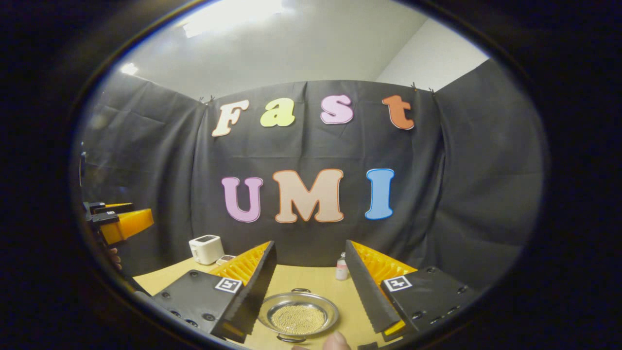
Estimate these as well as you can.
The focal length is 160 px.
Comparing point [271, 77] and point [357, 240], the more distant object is point [271, 77].
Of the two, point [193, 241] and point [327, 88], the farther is point [327, 88].
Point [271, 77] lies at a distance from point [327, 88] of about one thousand six hundred six millimetres.
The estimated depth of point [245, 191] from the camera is eight hundred twenty-four millimetres.
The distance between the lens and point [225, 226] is eight hundred one millimetres.
